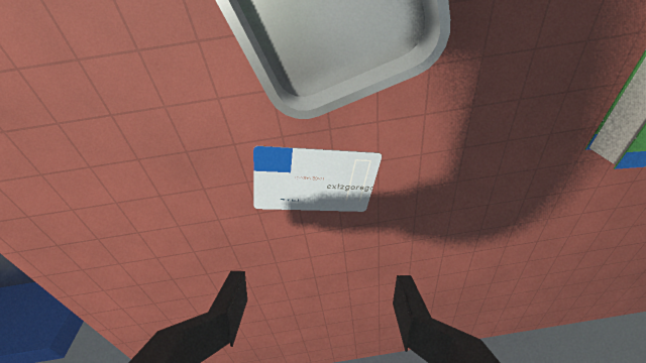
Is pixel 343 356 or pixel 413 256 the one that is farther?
pixel 343 356

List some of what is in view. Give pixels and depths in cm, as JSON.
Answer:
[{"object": "card", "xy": [313, 178], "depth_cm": 21.2}]

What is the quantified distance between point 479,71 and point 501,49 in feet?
0.048

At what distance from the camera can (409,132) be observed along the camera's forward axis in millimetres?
198

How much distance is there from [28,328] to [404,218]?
5.731ft

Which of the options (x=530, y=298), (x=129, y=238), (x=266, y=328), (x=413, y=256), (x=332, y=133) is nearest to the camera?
(x=332, y=133)

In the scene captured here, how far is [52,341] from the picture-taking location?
47.26 inches

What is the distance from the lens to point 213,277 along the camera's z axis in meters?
0.269

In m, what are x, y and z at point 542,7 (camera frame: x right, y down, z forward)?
(0.116, -0.092, 0.159)

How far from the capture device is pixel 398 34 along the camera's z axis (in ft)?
0.516

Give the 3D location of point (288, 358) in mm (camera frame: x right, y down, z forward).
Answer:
(-44, 226, 384)

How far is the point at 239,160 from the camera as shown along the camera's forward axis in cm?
19.8

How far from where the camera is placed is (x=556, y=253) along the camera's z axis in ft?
0.990

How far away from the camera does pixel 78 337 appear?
179.0cm

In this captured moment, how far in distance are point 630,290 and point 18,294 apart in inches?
83.04

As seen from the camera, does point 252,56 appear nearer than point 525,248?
Yes

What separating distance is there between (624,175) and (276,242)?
0.288 m

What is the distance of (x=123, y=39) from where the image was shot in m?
0.148
